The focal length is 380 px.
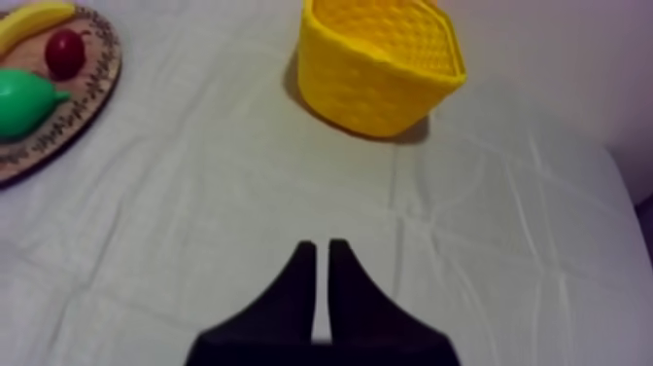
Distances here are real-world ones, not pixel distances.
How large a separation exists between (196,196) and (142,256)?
2.80 inches

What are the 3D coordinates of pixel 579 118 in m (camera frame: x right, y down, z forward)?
(0.497, -0.135, 0.652)

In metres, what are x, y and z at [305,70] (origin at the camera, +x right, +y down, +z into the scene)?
(-0.032, -0.114, 0.367)

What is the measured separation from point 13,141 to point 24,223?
0.287 feet

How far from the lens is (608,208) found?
20.95 inches

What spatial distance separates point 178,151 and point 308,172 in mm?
124

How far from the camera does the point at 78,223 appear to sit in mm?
246

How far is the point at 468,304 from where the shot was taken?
32.9 cm

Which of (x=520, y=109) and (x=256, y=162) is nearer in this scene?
(x=256, y=162)

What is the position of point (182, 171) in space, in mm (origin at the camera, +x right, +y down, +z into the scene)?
(-135, -11, 309)

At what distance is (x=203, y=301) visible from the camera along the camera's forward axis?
253mm

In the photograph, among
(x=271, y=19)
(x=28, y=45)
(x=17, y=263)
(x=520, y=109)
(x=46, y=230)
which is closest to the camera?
(x=17, y=263)

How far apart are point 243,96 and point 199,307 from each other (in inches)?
8.93

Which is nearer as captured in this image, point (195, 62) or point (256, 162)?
point (256, 162)

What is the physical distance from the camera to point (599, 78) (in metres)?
0.580

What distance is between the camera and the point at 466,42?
602 millimetres

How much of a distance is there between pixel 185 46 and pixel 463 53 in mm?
465

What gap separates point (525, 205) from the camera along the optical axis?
1.455 feet

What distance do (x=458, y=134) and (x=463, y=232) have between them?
0.506 feet

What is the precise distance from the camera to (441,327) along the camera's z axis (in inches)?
12.02

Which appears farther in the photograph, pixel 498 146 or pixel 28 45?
pixel 498 146

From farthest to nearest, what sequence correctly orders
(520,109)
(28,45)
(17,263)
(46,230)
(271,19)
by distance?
(520,109), (271,19), (28,45), (46,230), (17,263)

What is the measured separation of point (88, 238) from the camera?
9.60 inches
